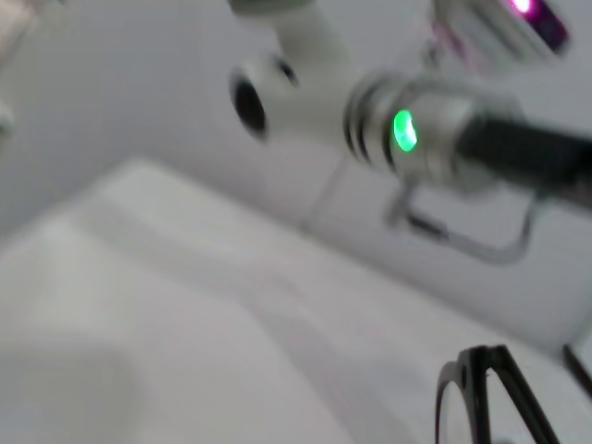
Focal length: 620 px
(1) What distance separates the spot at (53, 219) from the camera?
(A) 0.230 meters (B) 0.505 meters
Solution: B
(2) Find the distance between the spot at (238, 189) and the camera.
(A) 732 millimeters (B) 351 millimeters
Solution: A
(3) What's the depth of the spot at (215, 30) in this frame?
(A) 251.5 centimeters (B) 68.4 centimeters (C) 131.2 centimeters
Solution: B
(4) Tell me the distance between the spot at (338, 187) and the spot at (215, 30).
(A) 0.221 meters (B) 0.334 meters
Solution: A
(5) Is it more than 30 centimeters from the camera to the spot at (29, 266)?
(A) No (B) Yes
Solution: B
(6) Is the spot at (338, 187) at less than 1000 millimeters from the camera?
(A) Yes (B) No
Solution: A
